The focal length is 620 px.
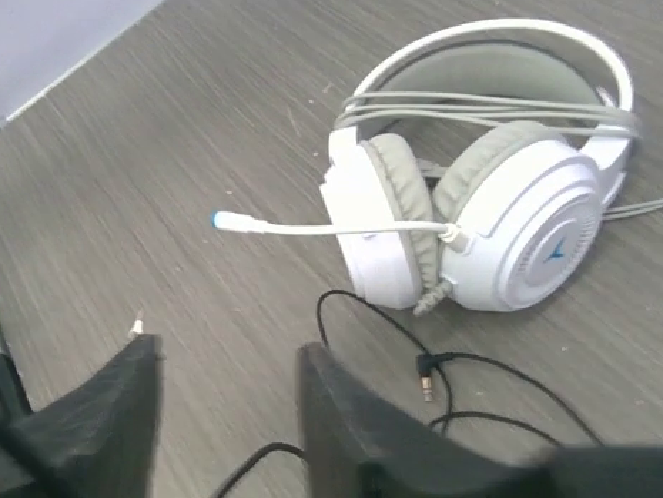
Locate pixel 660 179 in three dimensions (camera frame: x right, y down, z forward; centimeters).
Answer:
(19.6, -4.1, 40.6)

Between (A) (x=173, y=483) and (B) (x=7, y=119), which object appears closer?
(A) (x=173, y=483)

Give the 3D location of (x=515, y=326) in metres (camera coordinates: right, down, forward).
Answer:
(0.106, 0.046, 0.379)

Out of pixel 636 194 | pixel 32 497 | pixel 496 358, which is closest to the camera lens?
pixel 32 497

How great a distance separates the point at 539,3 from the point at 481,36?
8.3cm

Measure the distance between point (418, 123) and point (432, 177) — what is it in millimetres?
63

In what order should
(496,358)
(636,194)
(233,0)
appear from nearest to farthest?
(496,358)
(636,194)
(233,0)

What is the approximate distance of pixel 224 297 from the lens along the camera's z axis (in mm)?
437

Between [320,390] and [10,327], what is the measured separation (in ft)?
1.467

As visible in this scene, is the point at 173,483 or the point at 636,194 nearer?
the point at 173,483

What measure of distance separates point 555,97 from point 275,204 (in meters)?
0.200

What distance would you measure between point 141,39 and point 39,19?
0.136 m

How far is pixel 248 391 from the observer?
0.395 m

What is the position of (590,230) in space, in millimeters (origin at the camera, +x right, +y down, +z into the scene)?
(135, -9, 349)

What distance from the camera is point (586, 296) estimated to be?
37.9cm

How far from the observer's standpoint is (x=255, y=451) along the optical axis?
37.4 cm

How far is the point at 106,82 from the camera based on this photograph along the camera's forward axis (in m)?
0.600

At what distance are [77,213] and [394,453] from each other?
498 millimetres

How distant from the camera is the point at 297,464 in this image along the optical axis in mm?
364

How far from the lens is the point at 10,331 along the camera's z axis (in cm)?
46.8

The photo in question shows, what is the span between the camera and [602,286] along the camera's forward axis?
0.380 metres

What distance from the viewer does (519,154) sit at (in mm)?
320
